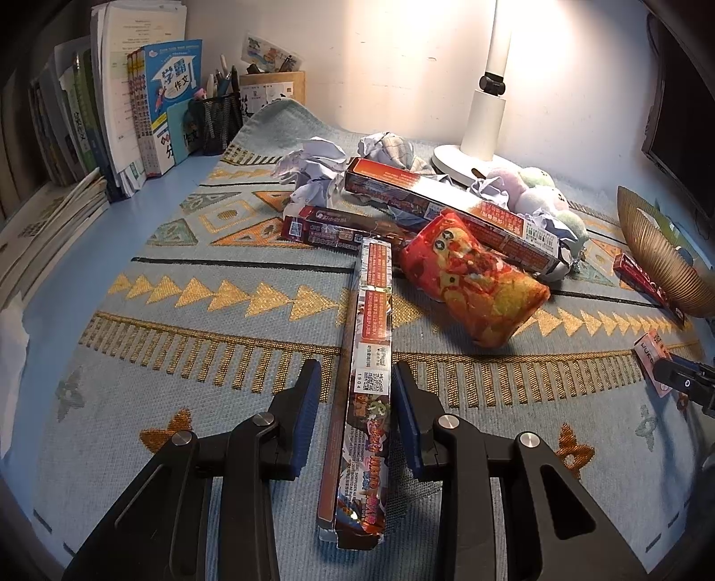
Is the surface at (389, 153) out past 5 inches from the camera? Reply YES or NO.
YES

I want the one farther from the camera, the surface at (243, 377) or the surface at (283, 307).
the surface at (283, 307)

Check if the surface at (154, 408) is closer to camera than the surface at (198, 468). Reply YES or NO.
NO

